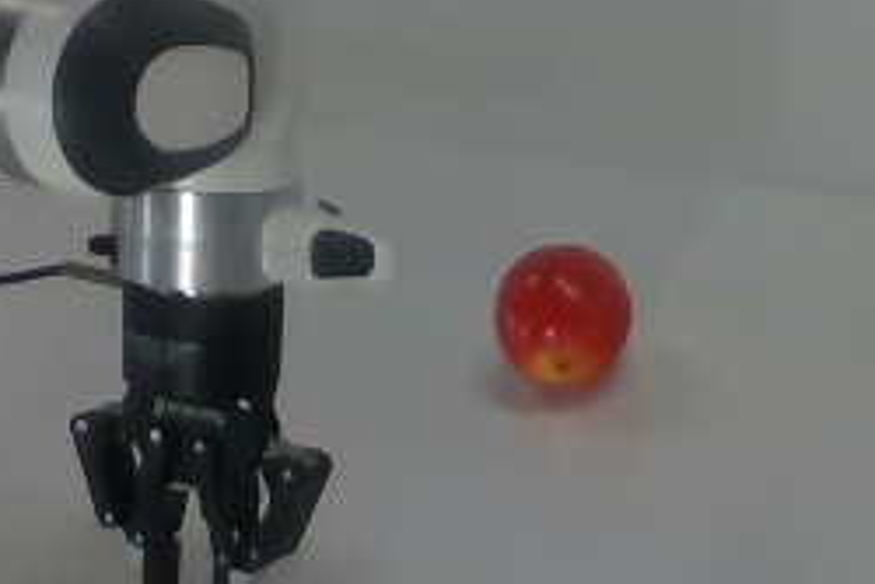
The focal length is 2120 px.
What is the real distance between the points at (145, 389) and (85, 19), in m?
0.20
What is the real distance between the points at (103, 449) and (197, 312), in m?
0.11
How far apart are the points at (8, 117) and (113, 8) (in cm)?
6.2
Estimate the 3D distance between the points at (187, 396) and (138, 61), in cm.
18.7
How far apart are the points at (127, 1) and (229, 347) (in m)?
0.18
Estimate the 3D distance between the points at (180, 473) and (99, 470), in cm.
4.9
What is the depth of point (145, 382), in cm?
99.6
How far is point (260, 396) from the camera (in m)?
1.01
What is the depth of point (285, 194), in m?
0.99
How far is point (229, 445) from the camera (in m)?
1.01
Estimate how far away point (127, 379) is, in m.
1.01
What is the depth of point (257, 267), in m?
0.98
